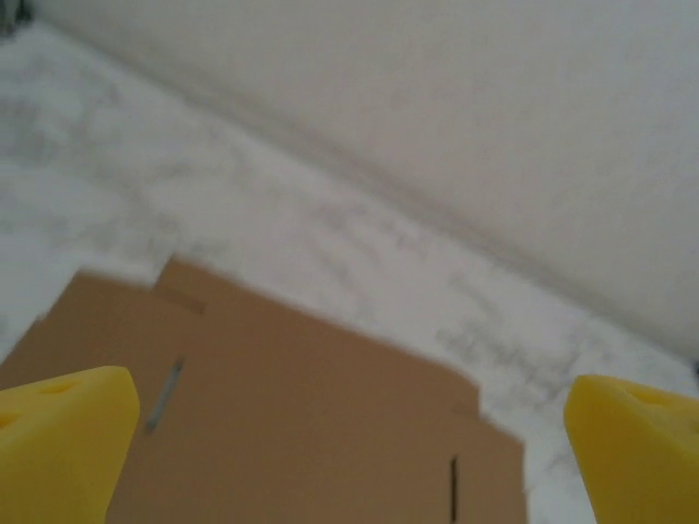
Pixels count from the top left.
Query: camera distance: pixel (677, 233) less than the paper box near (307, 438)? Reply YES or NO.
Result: NO
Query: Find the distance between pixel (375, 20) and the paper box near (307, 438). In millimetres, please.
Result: 416
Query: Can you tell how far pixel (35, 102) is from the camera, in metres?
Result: 0.422
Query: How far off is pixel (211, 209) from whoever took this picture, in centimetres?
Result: 45.5
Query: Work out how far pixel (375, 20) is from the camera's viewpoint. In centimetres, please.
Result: 44.0
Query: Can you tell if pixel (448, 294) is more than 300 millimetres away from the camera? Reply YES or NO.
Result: YES
